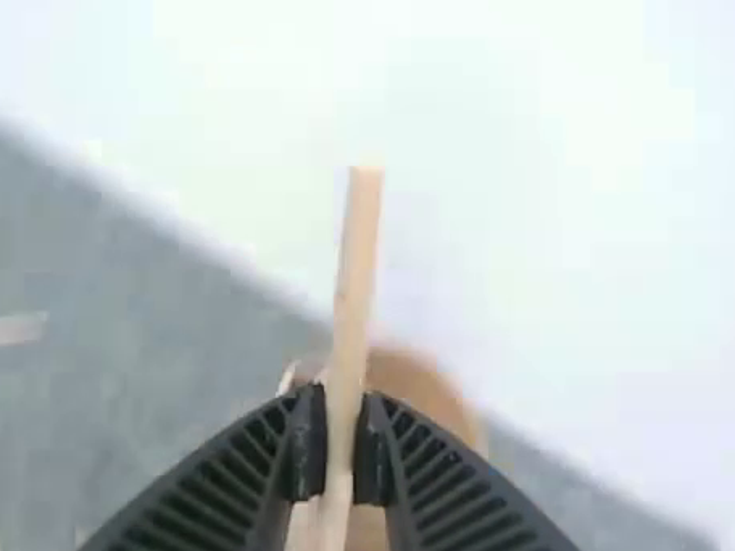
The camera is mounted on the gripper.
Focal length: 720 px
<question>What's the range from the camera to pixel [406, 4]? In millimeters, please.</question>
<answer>440</answer>
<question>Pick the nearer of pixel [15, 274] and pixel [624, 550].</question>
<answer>pixel [15, 274]</answer>
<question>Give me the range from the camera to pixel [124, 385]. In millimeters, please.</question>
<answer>449</answer>
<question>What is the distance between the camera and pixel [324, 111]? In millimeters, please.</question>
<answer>485</answer>
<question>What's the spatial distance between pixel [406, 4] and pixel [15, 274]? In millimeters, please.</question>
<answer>292</answer>
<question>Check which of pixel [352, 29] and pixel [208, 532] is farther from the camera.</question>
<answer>pixel [352, 29]</answer>
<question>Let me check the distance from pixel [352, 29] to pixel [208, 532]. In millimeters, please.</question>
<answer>406</answer>
